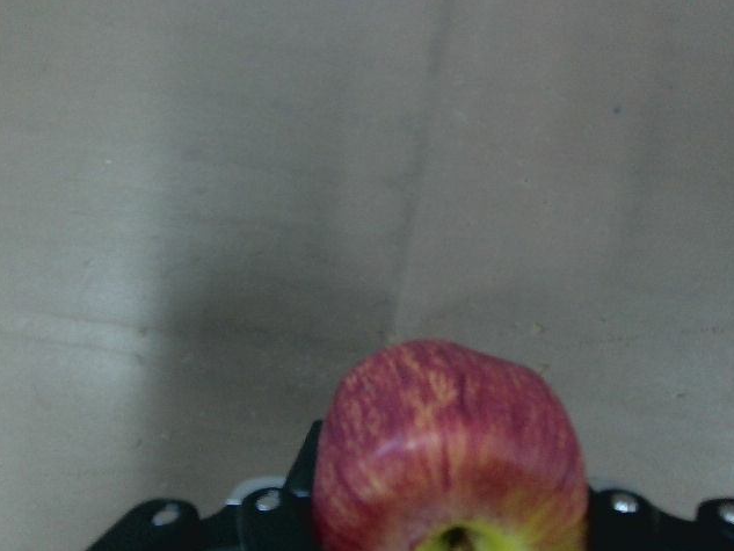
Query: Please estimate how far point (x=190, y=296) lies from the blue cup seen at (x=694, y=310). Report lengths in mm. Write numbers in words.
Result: No blue cup in view
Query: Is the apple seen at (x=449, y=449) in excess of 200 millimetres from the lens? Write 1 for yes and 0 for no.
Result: 0
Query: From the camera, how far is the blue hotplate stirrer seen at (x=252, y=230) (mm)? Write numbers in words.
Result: No blue hotplate stirrer visible
